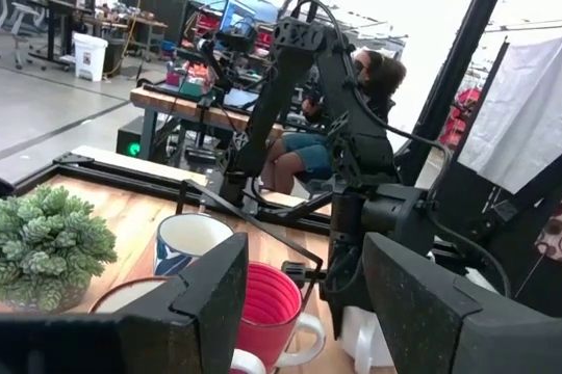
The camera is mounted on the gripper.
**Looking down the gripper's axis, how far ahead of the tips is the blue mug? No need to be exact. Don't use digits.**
twenty-four centimetres

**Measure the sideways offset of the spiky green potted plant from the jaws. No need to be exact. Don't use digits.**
twenty-seven centimetres left

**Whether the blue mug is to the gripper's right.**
nope

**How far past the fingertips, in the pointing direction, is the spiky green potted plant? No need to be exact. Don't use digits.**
twenty-one centimetres

